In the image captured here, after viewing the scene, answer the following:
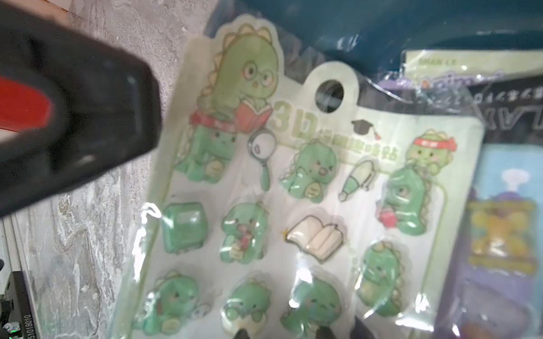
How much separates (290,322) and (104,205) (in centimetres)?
22.4

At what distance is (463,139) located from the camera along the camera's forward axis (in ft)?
0.274

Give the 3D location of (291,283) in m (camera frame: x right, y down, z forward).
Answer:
(0.007, 0.037, 0.103)

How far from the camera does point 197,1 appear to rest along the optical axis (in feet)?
0.680

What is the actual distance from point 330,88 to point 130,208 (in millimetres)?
192

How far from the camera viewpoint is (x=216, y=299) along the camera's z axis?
3.99 inches

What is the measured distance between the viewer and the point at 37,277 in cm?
35.9

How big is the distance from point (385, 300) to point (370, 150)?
45 mm

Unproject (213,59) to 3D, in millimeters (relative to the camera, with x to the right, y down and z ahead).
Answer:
(-17, -30, 90)

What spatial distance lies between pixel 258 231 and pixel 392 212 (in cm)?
4.5

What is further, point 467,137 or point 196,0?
point 196,0

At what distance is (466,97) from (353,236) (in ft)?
0.171

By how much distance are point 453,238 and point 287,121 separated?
60 millimetres

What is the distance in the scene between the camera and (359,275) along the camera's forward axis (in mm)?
97

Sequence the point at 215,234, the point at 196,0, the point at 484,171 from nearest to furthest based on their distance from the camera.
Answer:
the point at 484,171 < the point at 215,234 < the point at 196,0

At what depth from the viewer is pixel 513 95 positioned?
74 millimetres

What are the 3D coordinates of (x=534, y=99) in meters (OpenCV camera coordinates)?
(0.065, -0.016, 0.071)

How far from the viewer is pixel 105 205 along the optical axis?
264 mm

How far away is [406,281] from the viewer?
89 millimetres

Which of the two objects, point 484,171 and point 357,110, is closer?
point 484,171

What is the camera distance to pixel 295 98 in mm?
101

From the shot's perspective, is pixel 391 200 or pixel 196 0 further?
pixel 196 0

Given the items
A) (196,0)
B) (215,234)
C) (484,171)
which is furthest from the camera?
(196,0)
